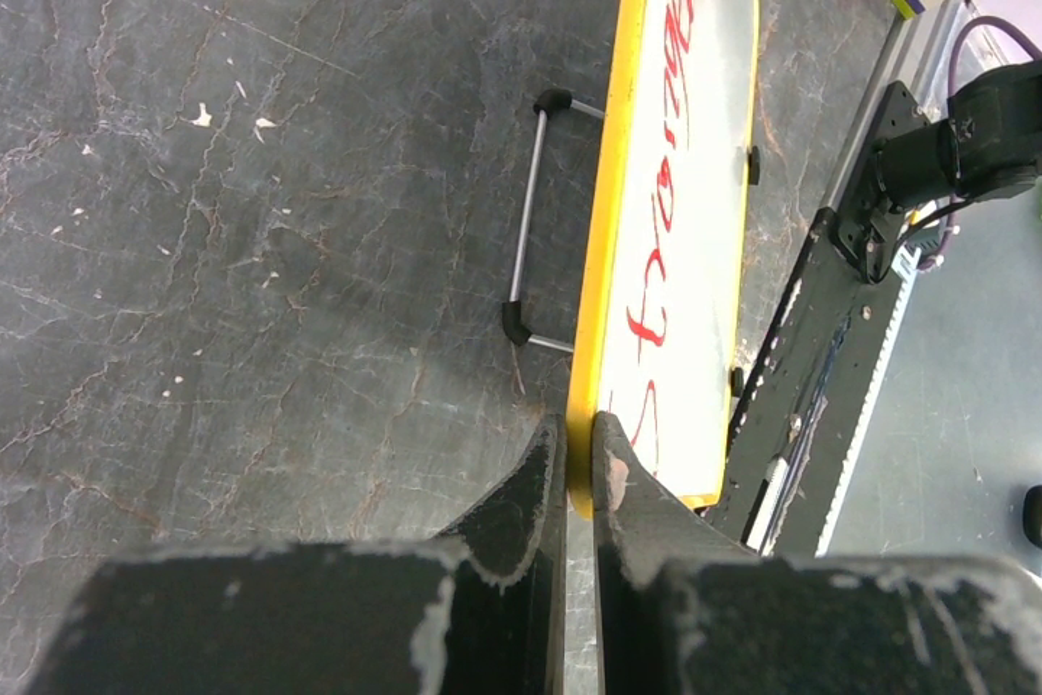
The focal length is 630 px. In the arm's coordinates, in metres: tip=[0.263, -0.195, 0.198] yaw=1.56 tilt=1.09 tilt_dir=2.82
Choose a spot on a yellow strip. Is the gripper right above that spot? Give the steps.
Yellow strip: pixel (585, 361)
Spot straight below the gripper: (391, 430)
Error right in the image ≈ -0.003 m
Error up in the image ≈ 0.015 m
Image right, in the arm's axes = (cos(yaw), sin(yaw)) = (cos(1.56), sin(1.56)) = (0.011, 1.000)
Image up, in the arm's axes = (-sin(yaw), cos(yaw)) = (-1.000, 0.011)
Move = error right × image right + error up × image up = -0.003 × (0.011, 1.000) + 0.015 × (-1.000, 0.011) = (-0.015, -0.003) m
Target = tip + move = (0.263, -0.195) + (-0.015, -0.003) = (0.248, -0.198) m
Distance to move = √((-0.015)² + (-0.003)²) = 0.015 m
Lined up (within 0.02 m)? 0.015 < 0.02, so yes
